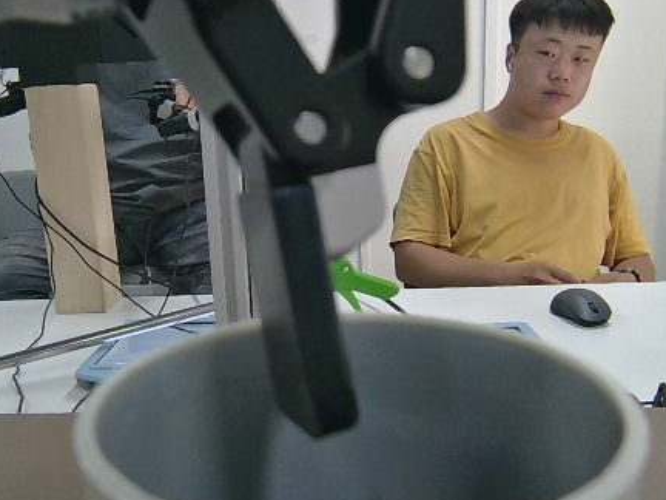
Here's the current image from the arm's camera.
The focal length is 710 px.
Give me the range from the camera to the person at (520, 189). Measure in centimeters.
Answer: 159.1 centimeters from the camera.
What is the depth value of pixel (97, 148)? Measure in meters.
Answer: That's 1.235 meters.
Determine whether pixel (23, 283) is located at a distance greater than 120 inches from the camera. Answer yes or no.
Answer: no
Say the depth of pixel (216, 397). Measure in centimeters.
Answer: Its depth is about 13.8 centimeters.
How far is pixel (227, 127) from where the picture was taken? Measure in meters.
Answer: About 0.125 meters from the camera.
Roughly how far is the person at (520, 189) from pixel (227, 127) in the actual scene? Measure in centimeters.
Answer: Straight line: 153.1 centimeters.
